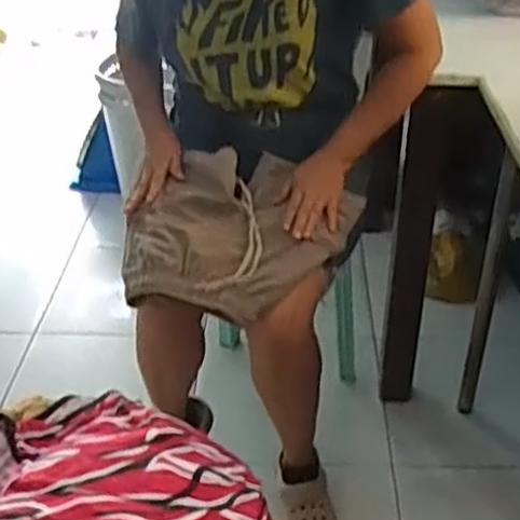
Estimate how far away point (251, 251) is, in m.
1.033
